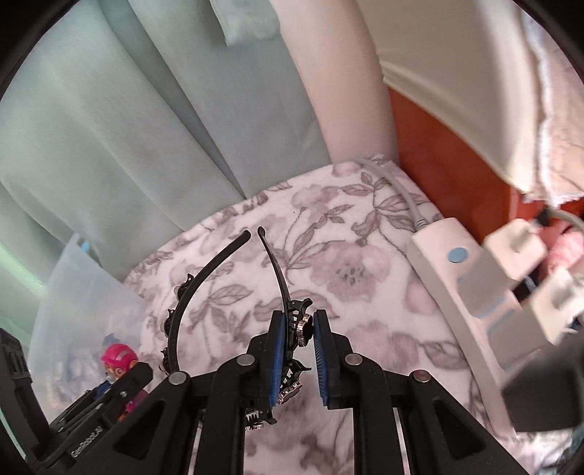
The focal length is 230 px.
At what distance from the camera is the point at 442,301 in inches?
5.28

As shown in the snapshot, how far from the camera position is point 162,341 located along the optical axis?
239 millimetres

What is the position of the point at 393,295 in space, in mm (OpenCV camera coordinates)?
(78, 30, 166)

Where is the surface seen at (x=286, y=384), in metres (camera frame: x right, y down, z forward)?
(-0.005, 0.064, 0.101)

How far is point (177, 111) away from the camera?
0.177 meters

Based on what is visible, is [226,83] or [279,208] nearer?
[226,83]

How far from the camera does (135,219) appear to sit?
0.943ft

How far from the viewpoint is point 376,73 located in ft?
0.619

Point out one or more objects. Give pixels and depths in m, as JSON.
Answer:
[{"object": "black jewelled headband", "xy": [284, 288], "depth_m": 0.144}, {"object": "orange-brown floor", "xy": [438, 146], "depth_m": 0.144}, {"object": "white power strip", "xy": [435, 263], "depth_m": 0.136}]

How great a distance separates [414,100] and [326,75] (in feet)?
0.392

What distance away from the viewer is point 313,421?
0.134 metres

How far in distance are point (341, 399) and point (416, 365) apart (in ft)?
0.331

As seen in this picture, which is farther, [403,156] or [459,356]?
[403,156]

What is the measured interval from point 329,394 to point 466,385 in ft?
0.403

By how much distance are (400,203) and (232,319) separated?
210mm

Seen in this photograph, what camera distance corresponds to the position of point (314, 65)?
0.186m

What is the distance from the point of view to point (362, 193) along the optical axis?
0.240 m

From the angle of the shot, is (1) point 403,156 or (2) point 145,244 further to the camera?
(2) point 145,244
